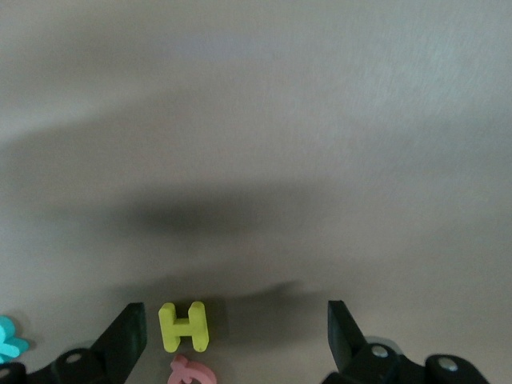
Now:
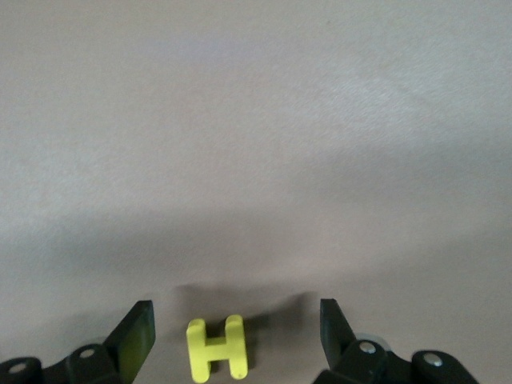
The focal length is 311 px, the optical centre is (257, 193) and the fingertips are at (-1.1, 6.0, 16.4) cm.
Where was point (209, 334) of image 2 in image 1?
[178, 315]
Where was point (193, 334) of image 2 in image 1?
[163, 315]
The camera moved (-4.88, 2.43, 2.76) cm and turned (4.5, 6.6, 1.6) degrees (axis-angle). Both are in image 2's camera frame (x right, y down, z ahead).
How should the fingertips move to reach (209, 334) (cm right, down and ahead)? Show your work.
Same point in image 1: (178, 315)
Lens distortion: small
Corrected for the turn = (178, 315) rotated by (-4.5, -6.6, -1.6) degrees = (139, 352)
Disparity in x = 139 − 209 = -70 px
Pixels from centre = 139 − 257 = -118 px
Depth = (focal length × move right − pixels from centre × move ahead) ÷ disparity = (311 × (-4.88) − (-118) × 2.76) ÷ (-70) = (-1517.68 − (-325.68)) ÷ (-70) = -1192 ÷ (-70) = 17.0 cm
Right of the camera = (x − centre x) × depth ÷ focal length = (209 − 257) × 17.0 ÷ 311 = -2.6 cm
Down from the camera = (y − centre y) × depth ÷ focal length = (334 − 193) × 17.0 ÷ 311 = 7.7 cm
From the fingertips = (right, down, depth) − fingertips = (-2.6, 7.7, 17.0) − (-1.1, 6.0, 16.4) = (-1.5, 1.7, 0.6) cm
Is that point where the fingertips would close? no
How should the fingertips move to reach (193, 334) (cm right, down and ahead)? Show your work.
Same point in image 1: (163, 315)
Lens distortion: small
Corrected for the turn = (163, 315) rotated by (-4.5, -6.6, -1.6) degrees = (122, 354)
Disparity in x = 122 − 193 = -71 px
Pixels from centre = 122 − 257 = -135 px
Depth = (focal length × move right − pixels from centre × move ahead) ÷ disparity = (311 × (-4.88) − (-135) × 2.76) ÷ (-71) = (-1517.68 − (-372.6)) ÷ (-71) = -1145.08 ÷ (-71) = 16.1 cm
Right of the camera = (x − centre x) × depth ÷ focal length = (193 − 257) × 16.1 ÷ 311 = -3.3 cm
Down from the camera = (y − centre y) × depth ÷ focal length = (334 − 193) × 16.1 ÷ 311 = 7.3 cm
From the fingertips = (right, down, depth) − fingertips = (-3.3, 7.3, 16.1) − (-1.1, 6.0, 16.4) = (-2.2, 1.3, -0.3) cm
Is that point where the fingertips would close? maybe
